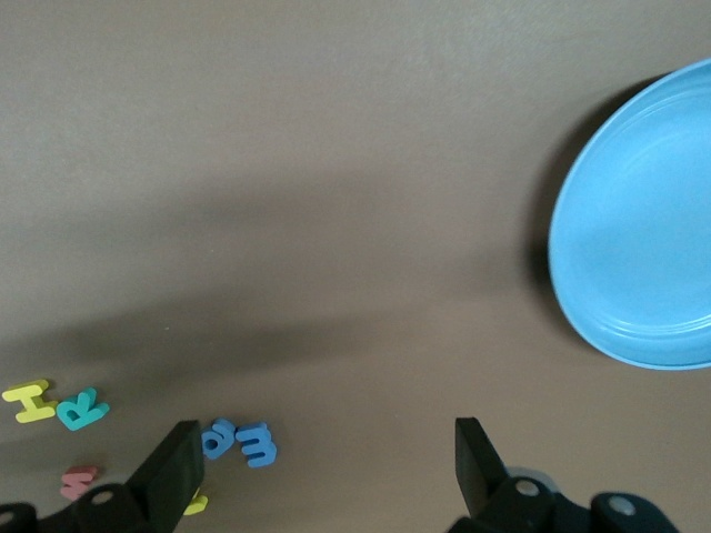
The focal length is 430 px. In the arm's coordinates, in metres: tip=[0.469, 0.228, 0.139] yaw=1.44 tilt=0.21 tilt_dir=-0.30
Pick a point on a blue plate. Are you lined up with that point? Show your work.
Blue plate: pixel (630, 228)
Spot straight below the gripper: (347, 287)
Error right in the image ≈ 0.188 m
Error up in the image ≈ 0.042 m
Image right, in the arm's axes = (cos(yaw), sin(yaw)) = (cos(1.44), sin(1.44)) = (0.130, 0.991)
Image up, in the arm's axes = (-sin(yaw), cos(yaw)) = (-0.991, 0.130)
Move = error right × image right + error up × image up = 0.188 × (0.130, 0.991) + 0.042 × (-0.991, 0.130) = (-0.017, 0.192) m
Goal = tip + move = (0.469, 0.228) + (-0.017, 0.192) = (0.452, 0.420) m
Length of the move = √((-0.017)² + 0.192²) = 0.193 m
Lined up (within 0.02 m)? 0.193 ≥ 0.02, so no
